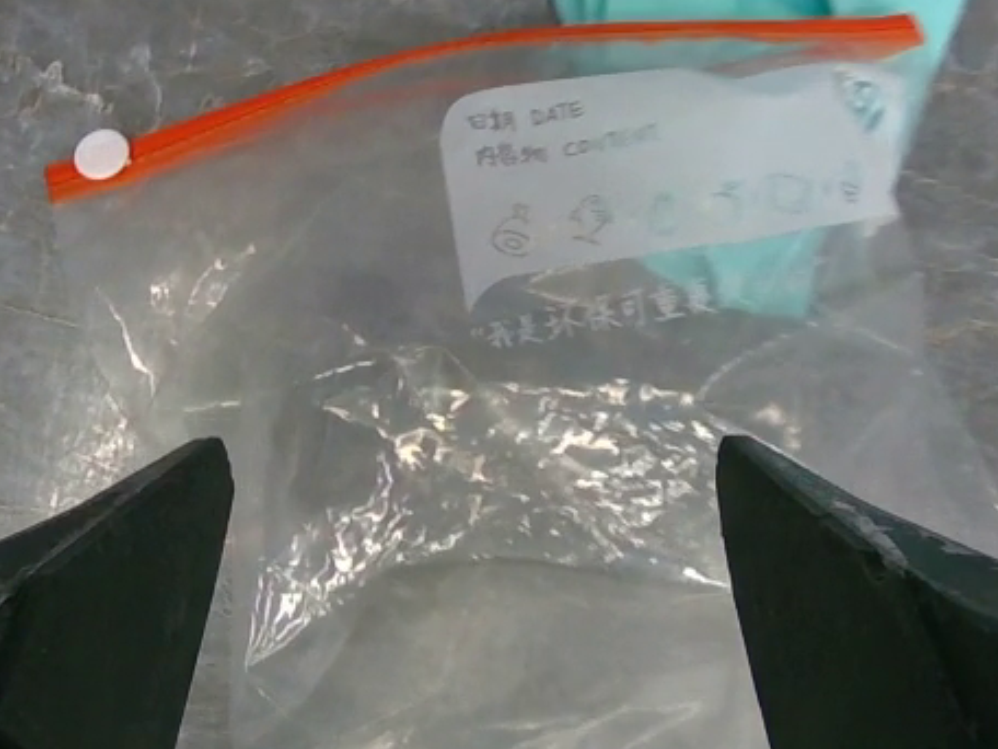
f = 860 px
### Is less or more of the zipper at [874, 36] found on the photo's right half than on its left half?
more

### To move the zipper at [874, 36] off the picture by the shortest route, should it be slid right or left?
right

